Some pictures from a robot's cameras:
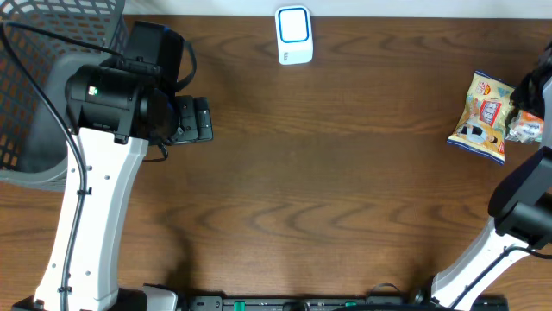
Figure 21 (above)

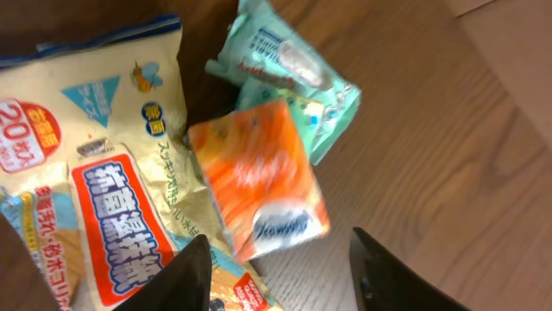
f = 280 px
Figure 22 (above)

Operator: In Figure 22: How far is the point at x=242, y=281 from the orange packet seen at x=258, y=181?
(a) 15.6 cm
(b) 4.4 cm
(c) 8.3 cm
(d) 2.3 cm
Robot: (c)
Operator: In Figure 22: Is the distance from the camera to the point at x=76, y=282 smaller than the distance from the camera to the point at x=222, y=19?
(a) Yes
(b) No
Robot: (a)
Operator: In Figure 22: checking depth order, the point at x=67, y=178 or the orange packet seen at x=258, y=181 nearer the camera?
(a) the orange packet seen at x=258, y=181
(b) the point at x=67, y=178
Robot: (a)
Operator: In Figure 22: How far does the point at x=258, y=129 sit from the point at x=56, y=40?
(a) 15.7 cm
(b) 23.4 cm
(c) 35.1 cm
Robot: (a)
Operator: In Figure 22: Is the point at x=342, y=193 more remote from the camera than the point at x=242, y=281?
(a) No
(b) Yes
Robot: (b)
